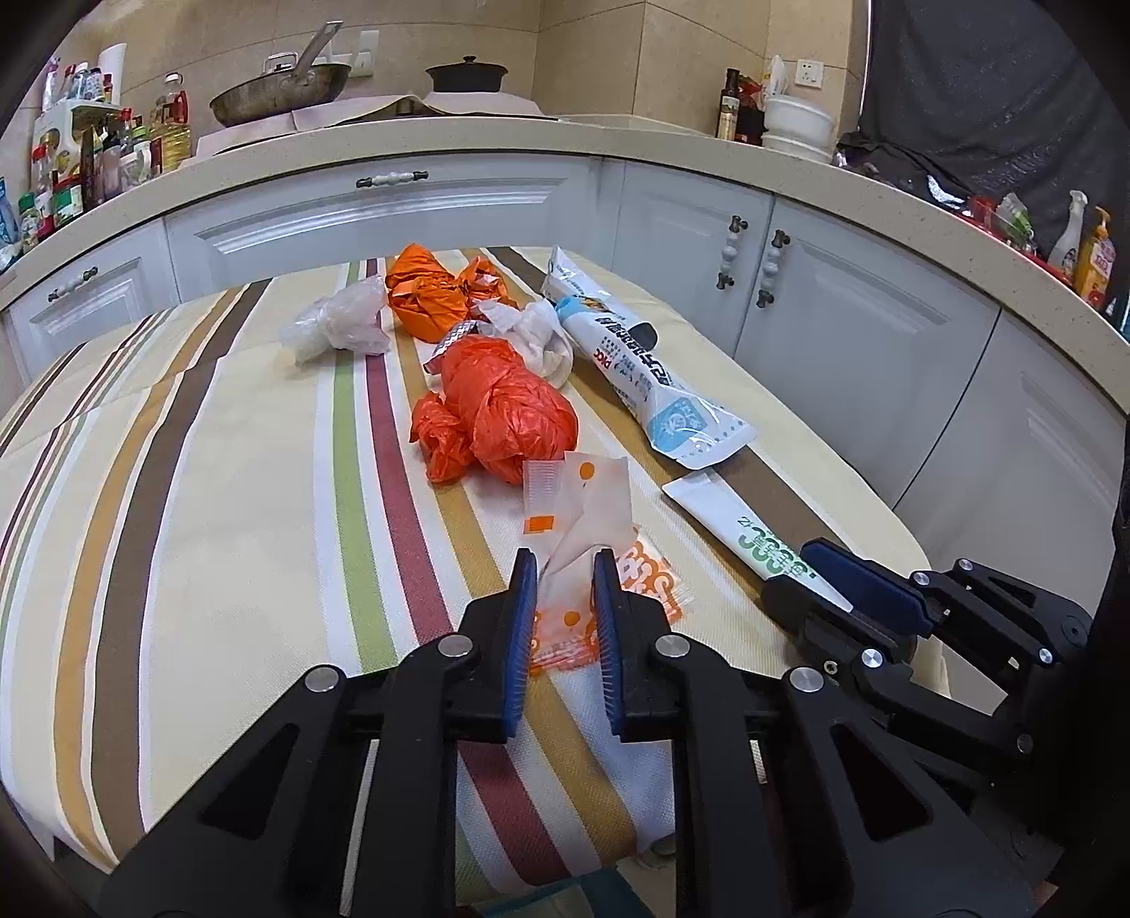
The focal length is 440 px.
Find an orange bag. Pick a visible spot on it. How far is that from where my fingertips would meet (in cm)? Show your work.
Where the fingertips would meet: pixel (566, 570), depth ≈ 13.1 cm
Orange bag: pixel (512, 419), depth ≈ 14.2 cm
Ahead = object depth - fingertip depth = 14.2 - 13.1 = 1.1 cm
Right of the fingertips ≈ -1.8 cm
Down from the fingertips ≈ -4.7 cm
Distance = √(ahead² + right² + down²) = √(1.1² + (-1.8)² + (-4.7)²) = 5.2 cm
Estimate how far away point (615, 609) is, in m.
0.094
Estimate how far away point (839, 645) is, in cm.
10.0
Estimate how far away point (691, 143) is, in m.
0.513
